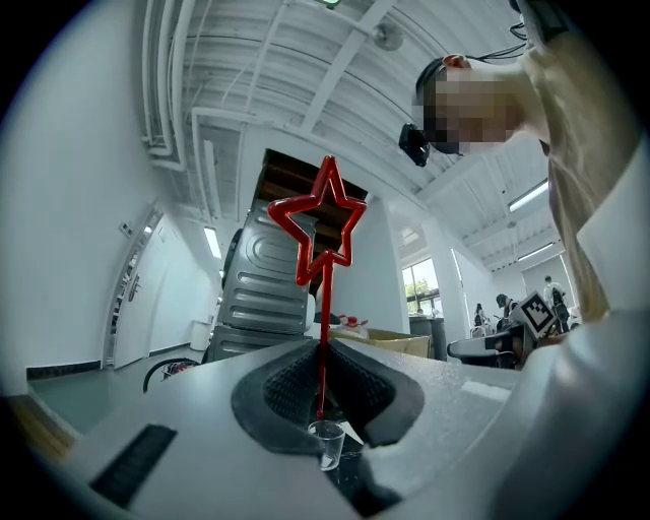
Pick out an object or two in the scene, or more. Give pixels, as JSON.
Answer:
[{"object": "star stick", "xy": [318, 229]}, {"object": "clear plastic cup", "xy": [327, 443]}]

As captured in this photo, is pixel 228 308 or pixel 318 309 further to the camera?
pixel 318 309

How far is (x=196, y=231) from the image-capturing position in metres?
2.51

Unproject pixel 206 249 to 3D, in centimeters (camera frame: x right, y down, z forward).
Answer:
(-277.5, -31.1, 307.0)

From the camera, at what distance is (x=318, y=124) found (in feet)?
3.97

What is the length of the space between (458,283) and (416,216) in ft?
3.49

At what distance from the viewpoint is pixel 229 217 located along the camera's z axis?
7.261 feet

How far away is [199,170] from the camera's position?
1.27 metres

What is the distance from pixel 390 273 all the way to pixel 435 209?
5.141 feet

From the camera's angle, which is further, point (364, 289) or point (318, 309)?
point (318, 309)

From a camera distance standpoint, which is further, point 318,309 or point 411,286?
point 411,286

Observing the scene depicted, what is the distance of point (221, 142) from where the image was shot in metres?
1.25

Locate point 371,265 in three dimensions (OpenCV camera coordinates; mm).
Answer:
(515, 34, 1671)

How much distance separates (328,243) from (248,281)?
1577 millimetres

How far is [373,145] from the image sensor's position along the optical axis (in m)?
1.37

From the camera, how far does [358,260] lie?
1.91 metres

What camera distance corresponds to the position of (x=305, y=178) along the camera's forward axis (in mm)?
1575

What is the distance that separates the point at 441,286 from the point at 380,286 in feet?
2.96
